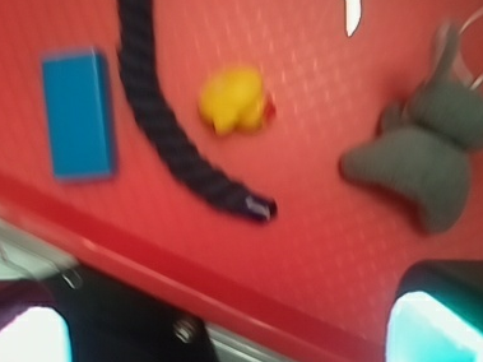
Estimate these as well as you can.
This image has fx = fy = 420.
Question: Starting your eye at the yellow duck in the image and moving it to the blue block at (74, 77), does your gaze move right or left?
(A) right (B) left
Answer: (B)

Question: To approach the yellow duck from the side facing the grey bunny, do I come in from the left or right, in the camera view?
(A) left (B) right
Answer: (B)

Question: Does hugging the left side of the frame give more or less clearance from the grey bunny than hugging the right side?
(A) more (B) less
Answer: (A)

